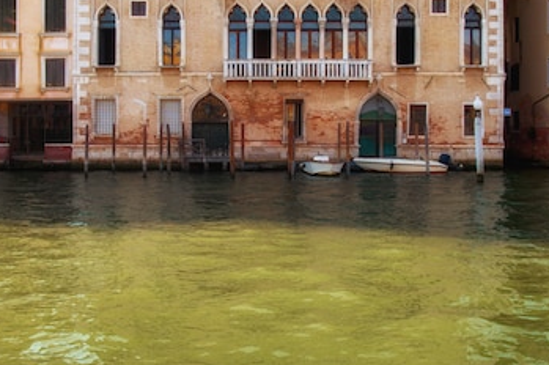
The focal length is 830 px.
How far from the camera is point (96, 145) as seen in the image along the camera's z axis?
2759cm

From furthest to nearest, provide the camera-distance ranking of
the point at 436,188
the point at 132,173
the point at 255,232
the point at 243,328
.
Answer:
the point at 132,173, the point at 436,188, the point at 255,232, the point at 243,328

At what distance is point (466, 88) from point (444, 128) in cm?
148

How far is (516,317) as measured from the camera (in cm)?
715

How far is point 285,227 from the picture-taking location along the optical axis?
13266 millimetres

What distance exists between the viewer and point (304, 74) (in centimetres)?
2688

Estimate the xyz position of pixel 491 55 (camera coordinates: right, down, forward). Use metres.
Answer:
(7.13, -4.16, 26.91)

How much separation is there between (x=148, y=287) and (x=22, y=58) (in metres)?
21.6

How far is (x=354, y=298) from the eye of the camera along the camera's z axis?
25.9 feet

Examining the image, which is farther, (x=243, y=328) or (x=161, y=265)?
(x=161, y=265)

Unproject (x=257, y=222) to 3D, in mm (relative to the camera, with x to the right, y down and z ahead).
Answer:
(-286, 665, 13877)

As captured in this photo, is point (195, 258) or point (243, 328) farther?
point (195, 258)

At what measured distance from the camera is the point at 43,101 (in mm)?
29398

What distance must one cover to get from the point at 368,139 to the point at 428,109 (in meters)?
2.18

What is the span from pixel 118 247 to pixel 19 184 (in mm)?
11709

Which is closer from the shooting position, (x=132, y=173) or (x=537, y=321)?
(x=537, y=321)

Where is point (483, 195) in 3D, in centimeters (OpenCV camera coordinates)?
(475, 30, 1875)

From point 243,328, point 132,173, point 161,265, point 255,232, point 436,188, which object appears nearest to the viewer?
point 243,328

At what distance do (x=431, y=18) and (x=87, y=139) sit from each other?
1175 cm

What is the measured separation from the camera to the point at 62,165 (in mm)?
27570

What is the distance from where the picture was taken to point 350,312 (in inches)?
288

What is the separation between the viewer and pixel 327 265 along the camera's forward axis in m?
9.68

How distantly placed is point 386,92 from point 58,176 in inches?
421
